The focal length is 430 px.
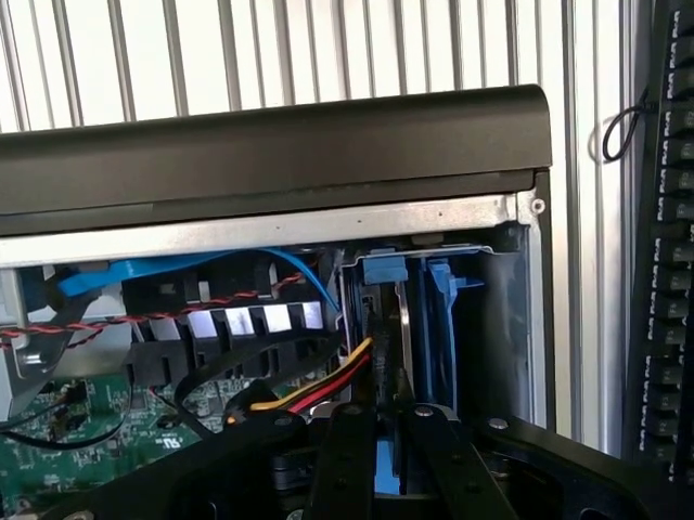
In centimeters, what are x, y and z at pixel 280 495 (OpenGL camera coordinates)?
(-1.5, -5.3, -9.8)

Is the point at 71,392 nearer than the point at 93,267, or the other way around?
the point at 93,267

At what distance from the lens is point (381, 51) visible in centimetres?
31.2

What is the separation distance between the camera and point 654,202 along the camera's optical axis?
297 millimetres

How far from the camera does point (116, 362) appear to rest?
1.075 feet

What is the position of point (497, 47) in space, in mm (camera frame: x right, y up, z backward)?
(110, 159, -308)

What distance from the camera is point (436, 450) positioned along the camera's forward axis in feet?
0.289

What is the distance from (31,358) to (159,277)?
6.8 centimetres

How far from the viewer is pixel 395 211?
149mm

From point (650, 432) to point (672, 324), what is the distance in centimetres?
8.3

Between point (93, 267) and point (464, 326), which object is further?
point (464, 326)

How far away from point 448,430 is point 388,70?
0.927 ft

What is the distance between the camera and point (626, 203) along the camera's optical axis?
0.317 m

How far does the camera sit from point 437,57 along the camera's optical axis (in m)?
0.311

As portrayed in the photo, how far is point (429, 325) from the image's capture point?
20.8 centimetres

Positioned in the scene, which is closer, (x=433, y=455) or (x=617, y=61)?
(x=433, y=455)

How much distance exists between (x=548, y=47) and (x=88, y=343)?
0.412 m
